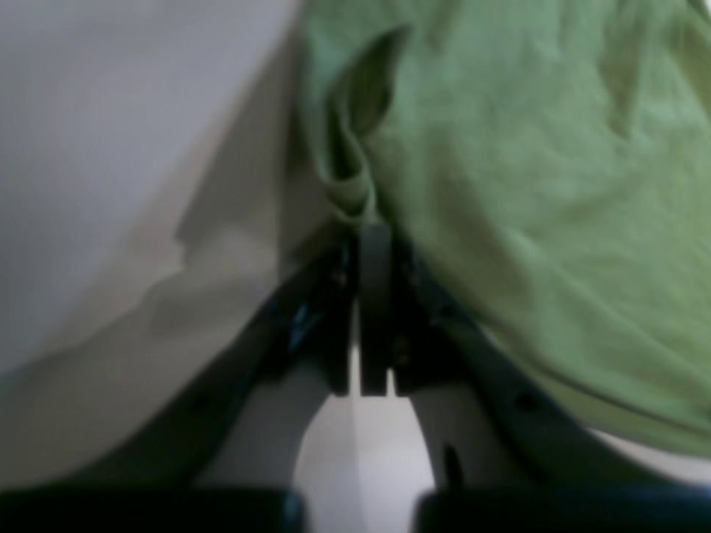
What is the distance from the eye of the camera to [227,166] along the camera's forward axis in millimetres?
129

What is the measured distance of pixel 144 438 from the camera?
5.6 centimetres

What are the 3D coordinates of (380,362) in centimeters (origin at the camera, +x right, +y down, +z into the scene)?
(0.6, 2.4, 10.2)

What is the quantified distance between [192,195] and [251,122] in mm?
31

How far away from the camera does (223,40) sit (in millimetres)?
131

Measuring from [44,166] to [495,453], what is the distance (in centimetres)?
12.6

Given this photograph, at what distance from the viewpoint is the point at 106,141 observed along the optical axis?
0.374 feet

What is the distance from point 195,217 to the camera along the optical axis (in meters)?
0.124

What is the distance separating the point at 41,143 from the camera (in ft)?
0.353

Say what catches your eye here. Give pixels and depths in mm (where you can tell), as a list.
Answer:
- t-shirt [575, 207]
- pale table [34, 185]: 106 mm

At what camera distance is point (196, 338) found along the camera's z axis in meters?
0.121

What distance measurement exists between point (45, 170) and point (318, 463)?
118 mm

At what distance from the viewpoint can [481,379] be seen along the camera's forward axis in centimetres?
6.5

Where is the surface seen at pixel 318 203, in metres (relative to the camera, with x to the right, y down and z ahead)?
(-0.013, -0.022, 0.139)
